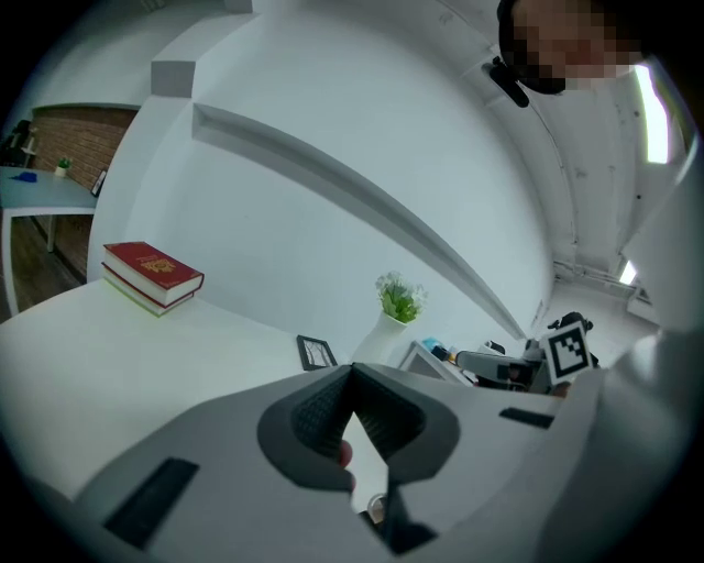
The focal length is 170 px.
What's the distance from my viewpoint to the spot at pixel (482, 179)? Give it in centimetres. 97.6
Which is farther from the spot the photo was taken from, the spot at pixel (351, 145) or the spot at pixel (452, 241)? spot at pixel (452, 241)
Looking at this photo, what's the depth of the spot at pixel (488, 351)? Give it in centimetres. 86.7
